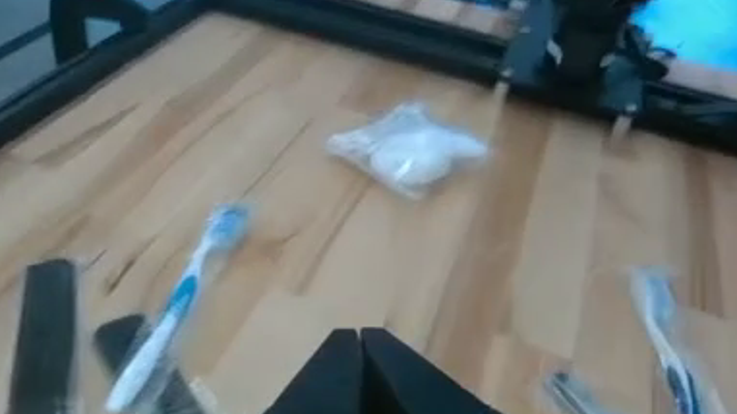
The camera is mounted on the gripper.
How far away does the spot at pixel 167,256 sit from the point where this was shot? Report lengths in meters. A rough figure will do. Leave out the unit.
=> 0.38
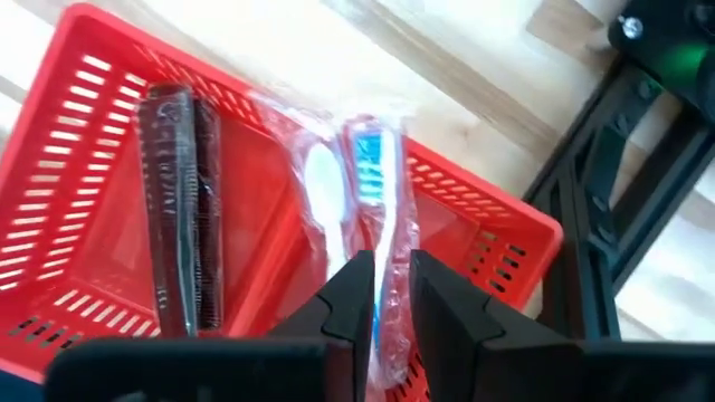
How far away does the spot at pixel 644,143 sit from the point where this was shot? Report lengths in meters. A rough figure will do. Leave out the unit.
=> 0.22
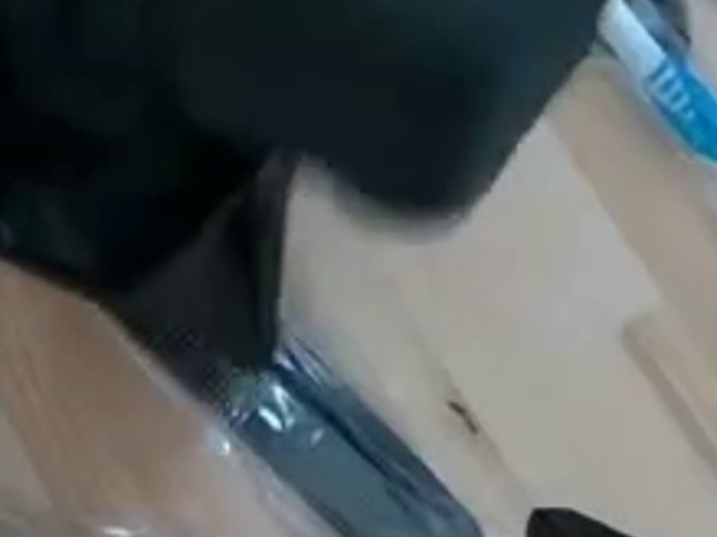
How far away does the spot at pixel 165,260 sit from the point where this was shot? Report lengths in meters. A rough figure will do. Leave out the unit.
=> 0.16
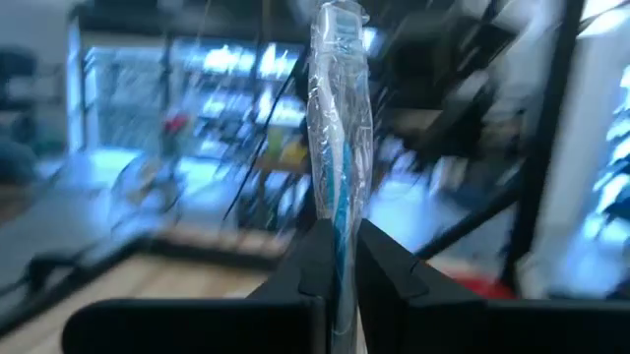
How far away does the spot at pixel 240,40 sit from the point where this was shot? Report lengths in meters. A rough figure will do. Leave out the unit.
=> 3.90
